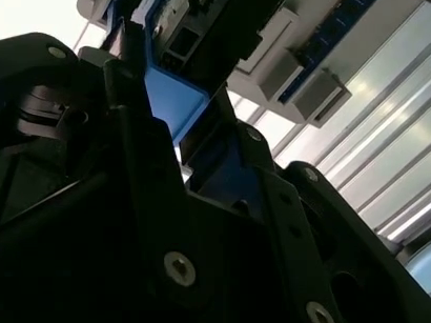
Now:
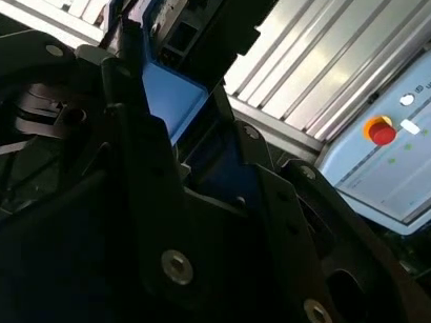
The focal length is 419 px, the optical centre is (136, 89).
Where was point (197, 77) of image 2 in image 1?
moved
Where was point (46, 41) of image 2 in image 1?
on the gripper
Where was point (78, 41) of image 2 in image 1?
hidden
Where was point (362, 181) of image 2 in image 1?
out of view
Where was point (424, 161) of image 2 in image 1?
out of view
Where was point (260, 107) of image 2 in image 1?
hidden
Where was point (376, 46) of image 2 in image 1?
out of view
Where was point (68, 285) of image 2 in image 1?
on the gripper
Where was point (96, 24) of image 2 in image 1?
hidden
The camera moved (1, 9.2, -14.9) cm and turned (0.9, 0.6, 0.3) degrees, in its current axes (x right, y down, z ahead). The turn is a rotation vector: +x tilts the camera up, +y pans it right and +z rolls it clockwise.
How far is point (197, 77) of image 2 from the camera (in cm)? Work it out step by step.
Match in image 1: it moved, so can't triangulate
Depth: about 12.6 cm
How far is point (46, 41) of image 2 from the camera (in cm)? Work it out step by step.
Match in image 1: it moves with the camera, so can't triangulate
Depth: about 11.0 cm
